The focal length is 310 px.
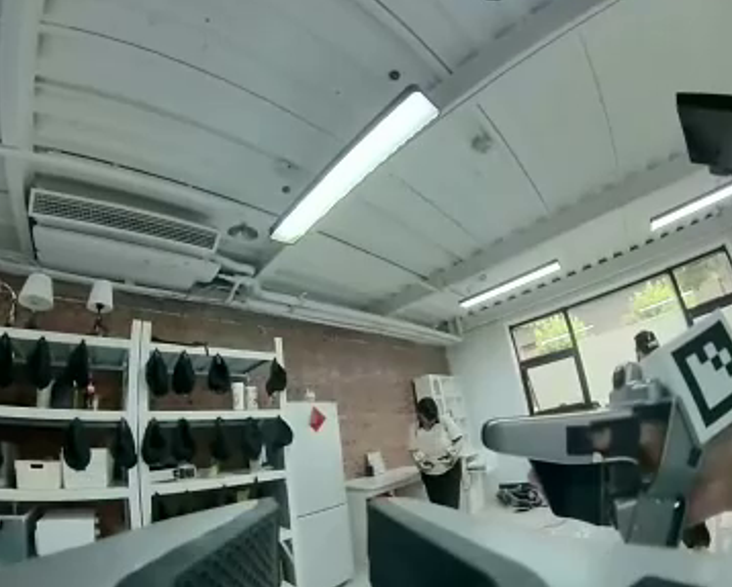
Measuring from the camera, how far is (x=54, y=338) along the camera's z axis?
1.20 metres

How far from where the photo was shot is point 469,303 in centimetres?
377.5

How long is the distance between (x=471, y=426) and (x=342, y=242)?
12.462 ft

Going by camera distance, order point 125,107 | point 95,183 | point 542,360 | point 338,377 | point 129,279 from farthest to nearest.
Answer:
point 542,360, point 338,377, point 129,279, point 95,183, point 125,107

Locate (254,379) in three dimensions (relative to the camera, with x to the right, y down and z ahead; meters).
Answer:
(-0.985, 0.755, 2.536)

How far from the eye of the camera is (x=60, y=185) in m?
1.49

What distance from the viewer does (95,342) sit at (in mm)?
1368

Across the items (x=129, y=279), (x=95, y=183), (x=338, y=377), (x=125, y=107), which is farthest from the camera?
(x=338, y=377)

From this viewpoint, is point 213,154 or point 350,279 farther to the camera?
point 350,279

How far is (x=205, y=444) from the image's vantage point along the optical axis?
186.5 centimetres

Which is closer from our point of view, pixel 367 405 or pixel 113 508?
pixel 113 508

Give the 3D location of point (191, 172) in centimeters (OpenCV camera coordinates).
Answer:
(-114.1, -85.2, 184.5)

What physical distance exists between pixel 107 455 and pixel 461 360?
198.17 inches

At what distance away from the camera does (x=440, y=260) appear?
3496 mm

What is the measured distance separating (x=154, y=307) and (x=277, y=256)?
117.8 centimetres

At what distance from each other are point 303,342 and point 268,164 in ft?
6.50

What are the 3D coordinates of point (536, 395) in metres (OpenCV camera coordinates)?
(2.690, 1.498, 4.398)

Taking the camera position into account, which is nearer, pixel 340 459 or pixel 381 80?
pixel 381 80

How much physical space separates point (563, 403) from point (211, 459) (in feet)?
15.51

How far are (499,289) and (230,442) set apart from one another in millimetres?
3174

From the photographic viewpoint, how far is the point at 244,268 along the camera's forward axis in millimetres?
2632

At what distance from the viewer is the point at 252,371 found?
8.445ft

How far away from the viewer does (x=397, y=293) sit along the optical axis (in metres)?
4.13
